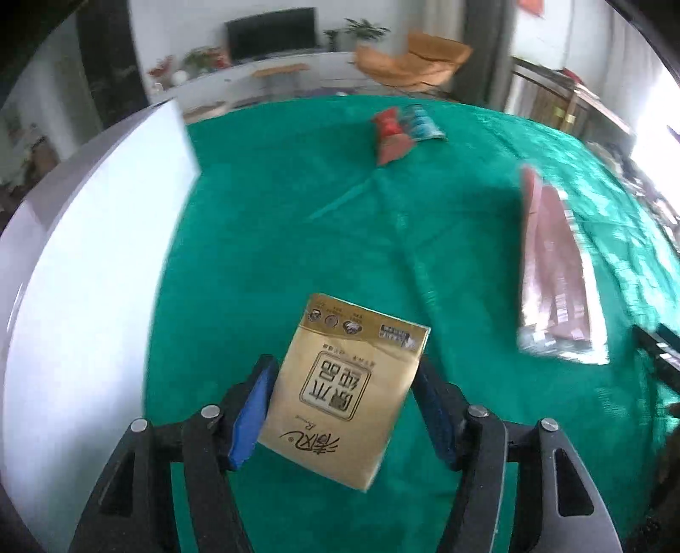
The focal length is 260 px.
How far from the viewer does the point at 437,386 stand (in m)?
0.086

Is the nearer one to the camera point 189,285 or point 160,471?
point 160,471

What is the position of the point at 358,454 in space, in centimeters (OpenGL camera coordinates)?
(0.5, -5.9, -8.2)

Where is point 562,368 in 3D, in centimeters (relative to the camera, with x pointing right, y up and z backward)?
(14.7, -5.1, -12.5)

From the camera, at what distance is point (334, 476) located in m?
0.079

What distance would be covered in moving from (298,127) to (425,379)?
0.335 meters

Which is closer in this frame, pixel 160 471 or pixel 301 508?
pixel 160 471

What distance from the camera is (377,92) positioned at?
1.901 metres

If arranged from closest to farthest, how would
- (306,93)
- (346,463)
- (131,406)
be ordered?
(346,463) → (131,406) → (306,93)

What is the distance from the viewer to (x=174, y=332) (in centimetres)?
14.5

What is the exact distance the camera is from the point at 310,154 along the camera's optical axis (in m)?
0.251

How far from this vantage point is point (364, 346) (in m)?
0.103

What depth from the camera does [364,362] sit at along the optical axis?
0.326 ft

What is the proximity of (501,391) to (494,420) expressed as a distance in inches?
2.95

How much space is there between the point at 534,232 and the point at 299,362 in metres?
0.200

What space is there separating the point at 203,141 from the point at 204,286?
277mm

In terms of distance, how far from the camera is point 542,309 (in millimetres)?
139

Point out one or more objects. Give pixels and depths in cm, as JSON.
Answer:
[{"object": "green worktop", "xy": [298, 238], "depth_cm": 18.4}, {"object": "gold tissue pack", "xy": [347, 389], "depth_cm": 9.5}, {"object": "red pouch", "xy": [389, 136], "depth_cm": 23.2}, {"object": "blue striped pouch", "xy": [419, 123], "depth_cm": 25.3}]
